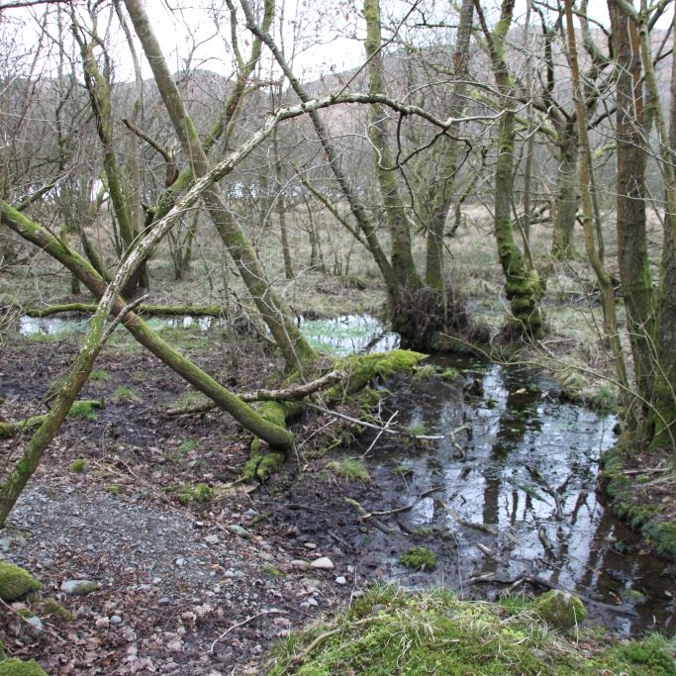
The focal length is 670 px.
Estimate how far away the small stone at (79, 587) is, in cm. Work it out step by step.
Opposite edges: (59, 588), (100, 587)
Actual span ≈ 26.1 cm
Apparent span = √((100 - 59)² + (588 - 587)²) = 41 px
Depth = focal length · actual span / apparent span = 670 · 26.1 / 41 = 426.5 cm
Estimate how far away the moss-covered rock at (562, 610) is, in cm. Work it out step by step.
Opposite edges: (534, 611), (586, 611)
Actual span ≈ 27.6 cm
Apparent span = 586 - 534 = 52 px
Depth = focal length · actual span / apparent span = 670 · 27.6 / 52 = 355.6 cm
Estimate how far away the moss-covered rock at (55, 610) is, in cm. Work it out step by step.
Opposite edges: (41, 602), (73, 619)
Actual span ≈ 20.7 cm
Apparent span = √((73 - 41)² + (619 - 602)²) = 36 px
Depth = focal length · actual span / apparent span = 670 · 20.7 / 36 = 385.2 cm
